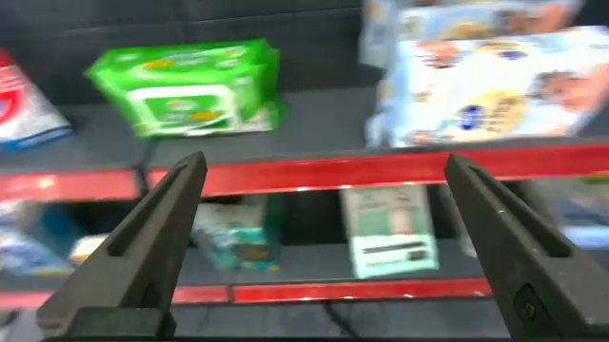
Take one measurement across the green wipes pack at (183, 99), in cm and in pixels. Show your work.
Real size ≈ 10.7 cm
Edge pixels: (180, 45), (186, 135)
Size in pixels = √((186 − 180)² + (135 − 45)²) = 90 px
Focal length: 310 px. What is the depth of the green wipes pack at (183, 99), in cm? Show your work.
Distance = focal length × real size / size in pixels = 310 × 10.7 / 90 = 36.9 cm
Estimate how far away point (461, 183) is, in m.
0.117
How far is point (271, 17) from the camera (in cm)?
53.0
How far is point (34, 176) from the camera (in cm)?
38.7
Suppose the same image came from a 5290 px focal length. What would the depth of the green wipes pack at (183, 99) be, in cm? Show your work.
Distance = focal length × real size / size in pixels = 5290 × 10.7 / 90 = 628.9 cm
